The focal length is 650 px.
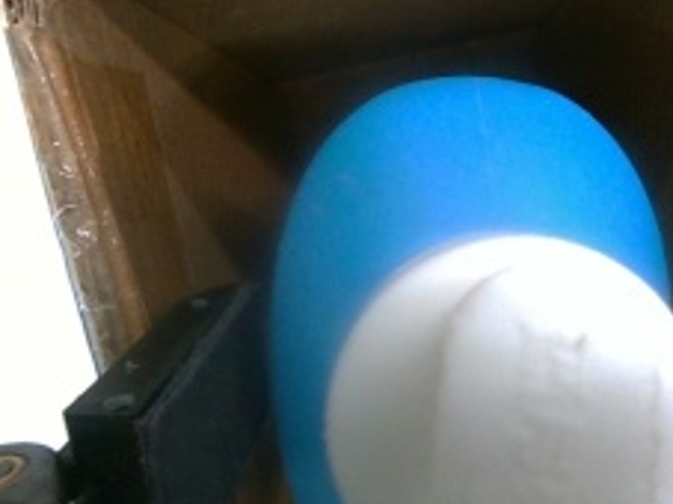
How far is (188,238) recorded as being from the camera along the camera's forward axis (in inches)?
4.70

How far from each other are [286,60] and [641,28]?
0.100 metres

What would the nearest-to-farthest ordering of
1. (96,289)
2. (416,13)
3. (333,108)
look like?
1. (96,289)
2. (416,13)
3. (333,108)

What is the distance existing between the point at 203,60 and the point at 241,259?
4.3 cm

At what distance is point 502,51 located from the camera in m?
0.218

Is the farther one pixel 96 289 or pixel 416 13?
pixel 416 13

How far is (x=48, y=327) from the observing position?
0.279m

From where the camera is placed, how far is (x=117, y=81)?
4.02 inches

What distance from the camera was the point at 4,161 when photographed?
273mm

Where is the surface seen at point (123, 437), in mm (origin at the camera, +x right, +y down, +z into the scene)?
(-20, 18, 64)

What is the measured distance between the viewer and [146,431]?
64 millimetres

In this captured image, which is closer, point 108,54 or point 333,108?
point 108,54

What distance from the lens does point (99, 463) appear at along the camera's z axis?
0.214 ft

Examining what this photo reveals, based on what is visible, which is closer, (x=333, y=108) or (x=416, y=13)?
(x=416, y=13)

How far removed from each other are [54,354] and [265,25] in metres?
0.190

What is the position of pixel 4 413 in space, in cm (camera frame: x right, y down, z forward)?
(-13.8, 6.8, 28.7)

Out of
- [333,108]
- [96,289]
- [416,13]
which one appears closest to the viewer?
[96,289]

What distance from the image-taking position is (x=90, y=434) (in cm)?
6.5

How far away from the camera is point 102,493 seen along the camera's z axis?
0.066 meters

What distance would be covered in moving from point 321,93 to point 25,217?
133mm

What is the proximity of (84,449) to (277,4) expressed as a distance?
0.313 ft

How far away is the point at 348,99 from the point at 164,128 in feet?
0.404

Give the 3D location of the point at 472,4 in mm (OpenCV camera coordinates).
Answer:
(35, -62, 162)
